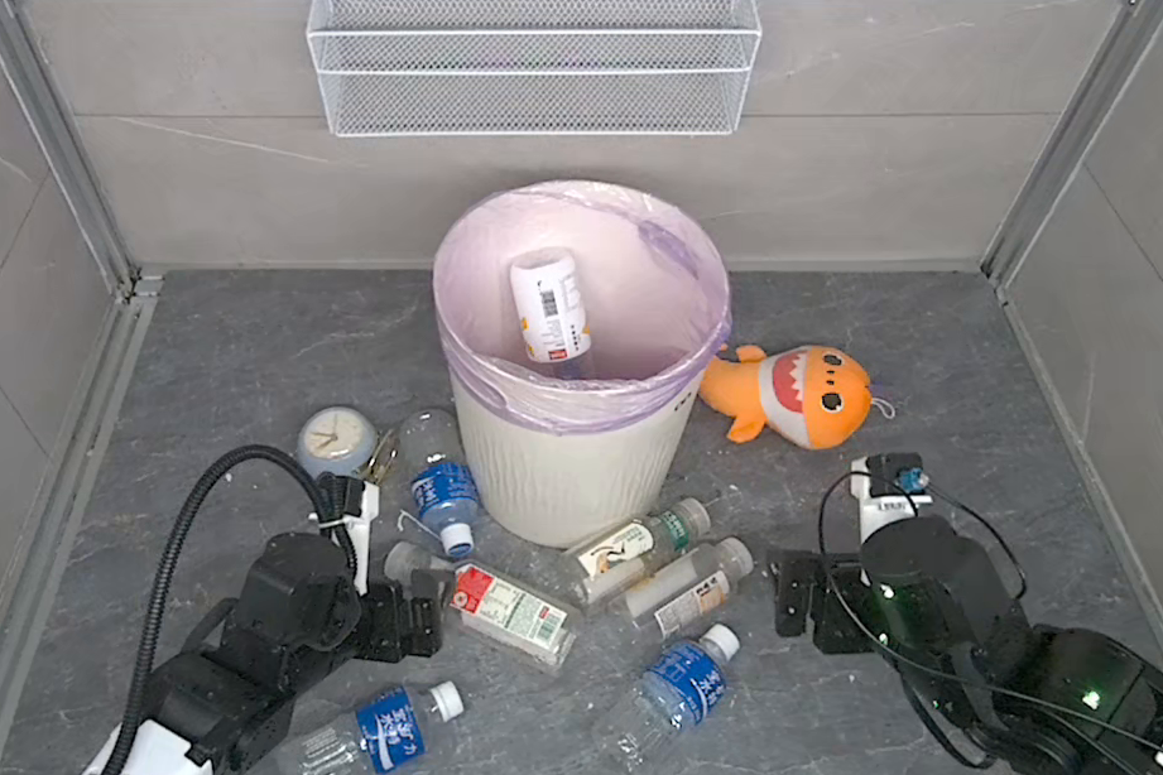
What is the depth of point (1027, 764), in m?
0.509
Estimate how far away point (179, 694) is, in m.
0.581
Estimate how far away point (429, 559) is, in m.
0.943
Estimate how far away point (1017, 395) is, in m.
1.110
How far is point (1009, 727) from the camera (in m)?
0.512
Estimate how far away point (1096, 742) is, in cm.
48.2
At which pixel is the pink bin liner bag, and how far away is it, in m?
(656, 288), 0.902 m
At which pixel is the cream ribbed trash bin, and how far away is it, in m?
(585, 489), 0.861 m
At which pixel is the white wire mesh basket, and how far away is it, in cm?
(385, 71), 101.3 cm
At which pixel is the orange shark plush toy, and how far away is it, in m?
(813, 396), 0.993 m
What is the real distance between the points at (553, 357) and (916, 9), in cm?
54.1
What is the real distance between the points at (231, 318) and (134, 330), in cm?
13.7
